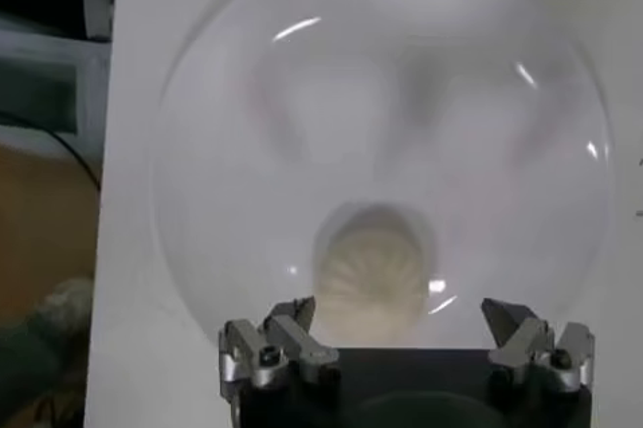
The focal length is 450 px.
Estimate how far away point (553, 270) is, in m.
0.319
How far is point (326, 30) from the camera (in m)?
0.295
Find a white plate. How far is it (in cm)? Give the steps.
Pixel: (379, 83)
Edge pixels: (155, 150), (608, 150)
Apparent size = 608 - 155 = 453 px
Physical size: about 30.3 cm
Depth = focal length * physical size / apparent size = 450 * 30.3 / 453 = 30.1 cm
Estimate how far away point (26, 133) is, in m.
0.796
